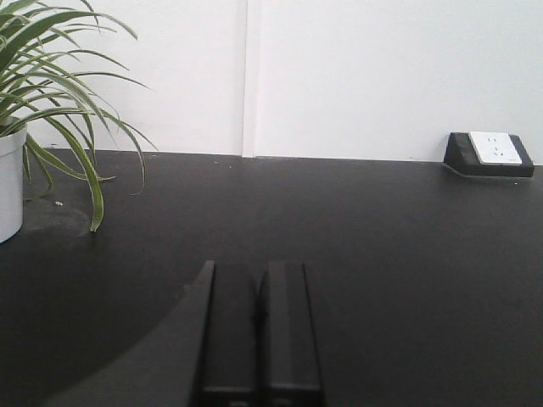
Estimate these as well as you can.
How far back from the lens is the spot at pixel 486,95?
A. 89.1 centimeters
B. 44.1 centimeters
A.
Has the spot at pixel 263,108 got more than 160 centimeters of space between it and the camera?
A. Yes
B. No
B.
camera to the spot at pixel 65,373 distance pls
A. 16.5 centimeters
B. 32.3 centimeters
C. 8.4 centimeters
B.
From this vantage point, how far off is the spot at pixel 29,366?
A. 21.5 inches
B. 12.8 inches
B.
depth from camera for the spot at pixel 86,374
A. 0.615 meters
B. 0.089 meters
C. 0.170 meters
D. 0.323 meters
D.
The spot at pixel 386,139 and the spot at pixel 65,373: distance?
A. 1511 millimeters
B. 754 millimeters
B.
